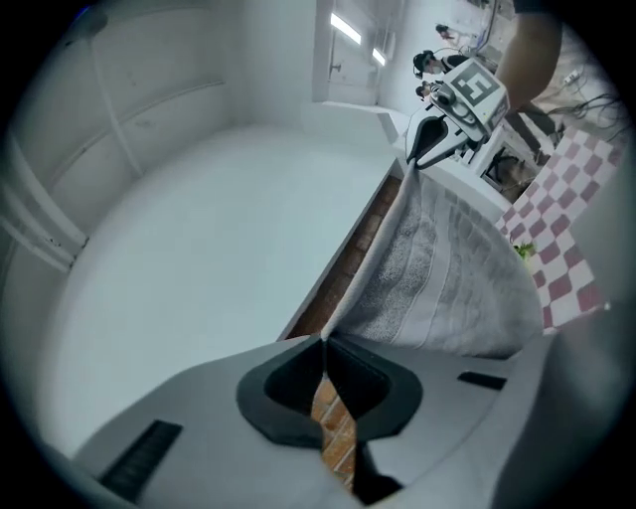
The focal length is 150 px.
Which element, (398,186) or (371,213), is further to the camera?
(398,186)

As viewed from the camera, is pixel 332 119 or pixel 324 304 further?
pixel 332 119

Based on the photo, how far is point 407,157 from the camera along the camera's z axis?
0.656 feet

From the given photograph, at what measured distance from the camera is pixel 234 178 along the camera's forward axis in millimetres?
551

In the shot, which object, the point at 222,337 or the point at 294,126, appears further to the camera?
the point at 294,126

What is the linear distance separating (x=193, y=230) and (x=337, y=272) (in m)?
0.499

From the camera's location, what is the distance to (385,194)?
0.766 m

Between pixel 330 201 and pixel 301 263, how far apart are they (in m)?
0.255

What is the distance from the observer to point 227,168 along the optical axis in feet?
1.979

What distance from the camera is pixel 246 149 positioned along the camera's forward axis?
73.3cm

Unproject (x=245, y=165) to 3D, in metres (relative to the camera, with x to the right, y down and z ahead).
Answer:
(-0.362, -0.444, 0.615)

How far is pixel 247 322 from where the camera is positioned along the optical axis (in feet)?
0.914

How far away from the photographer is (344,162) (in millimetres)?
667

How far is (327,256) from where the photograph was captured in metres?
0.373

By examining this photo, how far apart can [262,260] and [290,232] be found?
4.38 inches

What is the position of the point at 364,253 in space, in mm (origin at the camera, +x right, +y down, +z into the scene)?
(163, -15, 551)

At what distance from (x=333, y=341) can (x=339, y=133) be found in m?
1.163

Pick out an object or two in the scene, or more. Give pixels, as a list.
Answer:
- towel [437, 278]
